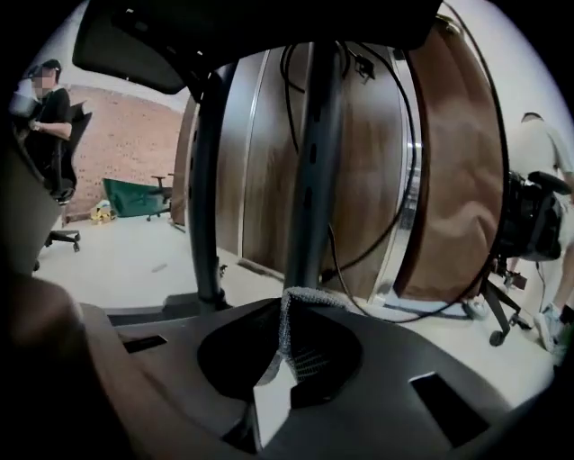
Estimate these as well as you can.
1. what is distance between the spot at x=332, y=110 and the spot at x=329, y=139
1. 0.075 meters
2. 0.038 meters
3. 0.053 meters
2. 0.038 meters
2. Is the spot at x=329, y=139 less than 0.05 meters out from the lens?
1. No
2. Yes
1. No
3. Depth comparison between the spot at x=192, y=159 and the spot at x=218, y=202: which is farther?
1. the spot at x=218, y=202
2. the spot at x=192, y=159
1. the spot at x=218, y=202
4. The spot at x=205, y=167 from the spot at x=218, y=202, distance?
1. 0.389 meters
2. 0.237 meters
2. 0.237 meters
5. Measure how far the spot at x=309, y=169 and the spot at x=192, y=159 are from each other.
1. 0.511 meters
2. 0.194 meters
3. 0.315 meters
2. 0.194 meters
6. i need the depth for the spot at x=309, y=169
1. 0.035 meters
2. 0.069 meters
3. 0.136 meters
3. 0.136 meters
